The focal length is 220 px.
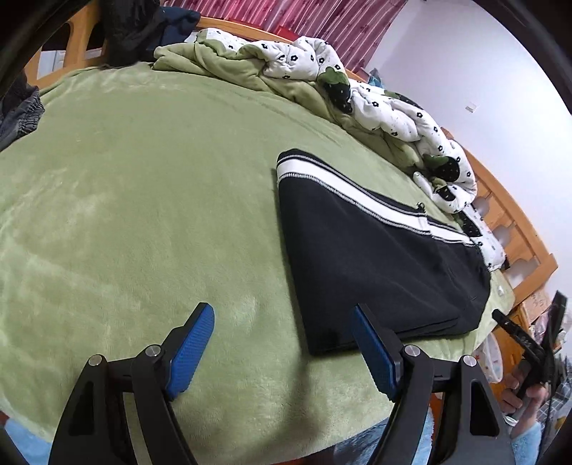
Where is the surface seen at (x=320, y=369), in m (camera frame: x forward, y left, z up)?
(0.141, -0.027, -0.087)

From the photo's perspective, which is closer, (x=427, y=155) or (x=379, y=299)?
(x=379, y=299)

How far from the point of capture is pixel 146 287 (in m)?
0.122

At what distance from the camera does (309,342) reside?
15.0 centimetres

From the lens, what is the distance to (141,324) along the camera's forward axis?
0.107 meters

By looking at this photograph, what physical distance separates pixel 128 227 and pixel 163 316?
0.077m

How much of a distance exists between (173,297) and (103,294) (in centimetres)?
5.0

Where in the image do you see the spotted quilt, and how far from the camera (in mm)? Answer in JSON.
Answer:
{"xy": [400, 118], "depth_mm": 631}

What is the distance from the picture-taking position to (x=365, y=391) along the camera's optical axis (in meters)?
0.142

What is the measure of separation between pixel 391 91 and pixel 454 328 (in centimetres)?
96.6

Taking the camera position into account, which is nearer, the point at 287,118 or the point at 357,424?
the point at 357,424

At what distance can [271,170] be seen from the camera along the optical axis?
11.15 inches

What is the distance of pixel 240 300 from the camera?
0.489 ft

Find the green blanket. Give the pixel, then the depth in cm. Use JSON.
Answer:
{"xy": [142, 200], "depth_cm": 16.1}

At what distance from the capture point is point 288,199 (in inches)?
8.86

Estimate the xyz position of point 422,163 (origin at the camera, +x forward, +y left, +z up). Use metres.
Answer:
(0.749, -0.597, 0.364)

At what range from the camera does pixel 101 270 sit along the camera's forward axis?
0.362 feet

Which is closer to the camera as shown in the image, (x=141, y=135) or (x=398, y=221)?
(x=141, y=135)

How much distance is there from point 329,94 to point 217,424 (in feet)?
2.972
